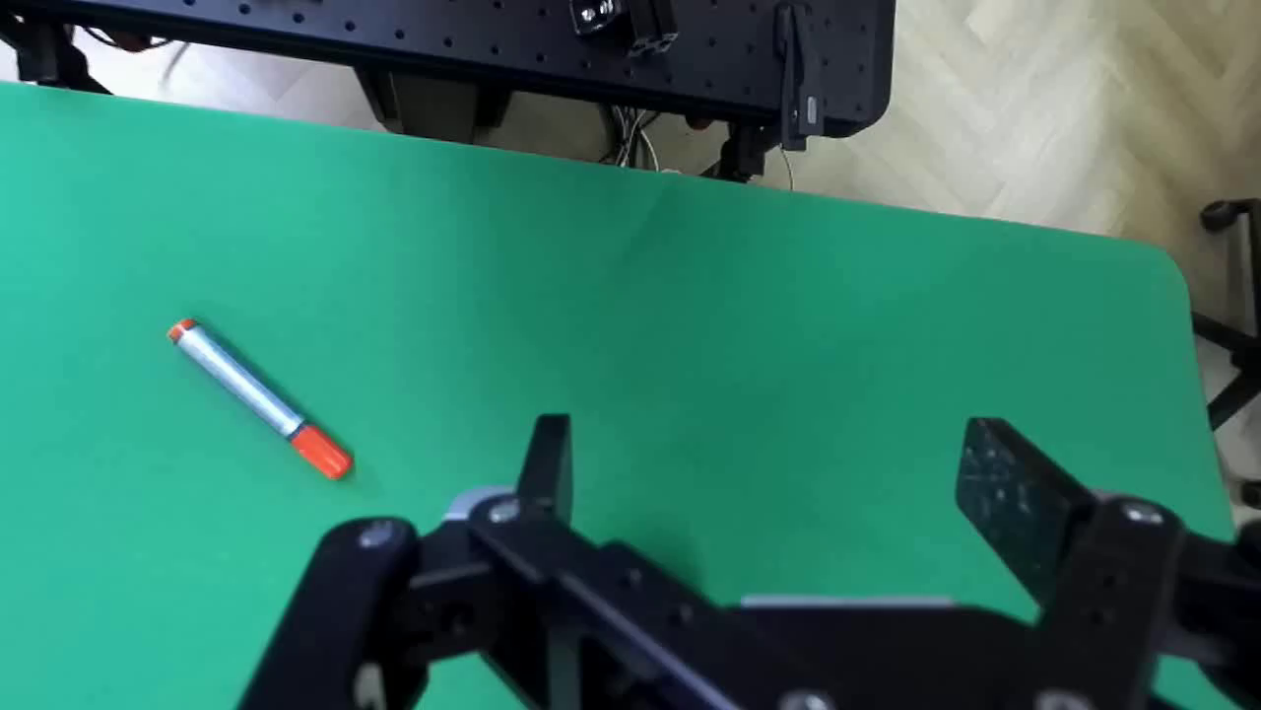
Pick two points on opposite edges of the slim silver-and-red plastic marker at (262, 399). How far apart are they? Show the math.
Real size ~ 13.2 cm
Endpoints: (174, 324), (347, 472)
Apparent size = sqrt((347 - 174)**2 + (472 - 324)**2) = 228 px
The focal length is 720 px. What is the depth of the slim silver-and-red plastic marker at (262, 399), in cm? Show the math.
Distance = focal length * real size / apparent size = 720 * 13.2 / 228 = 41.7 cm
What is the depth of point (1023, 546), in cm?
13.5
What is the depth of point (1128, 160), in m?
1.717
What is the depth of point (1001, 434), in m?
0.146
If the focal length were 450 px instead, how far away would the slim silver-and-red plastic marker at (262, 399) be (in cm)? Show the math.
Distance = focal length * real size / apparent size = 450 * 13.2 / 228 = 26.1 cm
